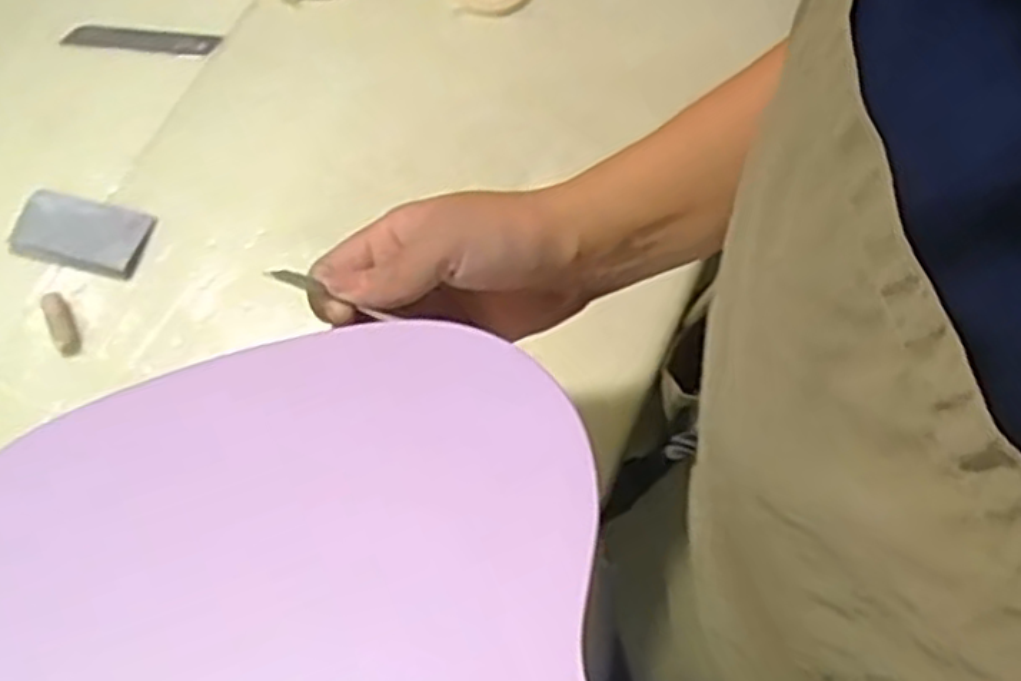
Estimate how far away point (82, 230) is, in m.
0.545
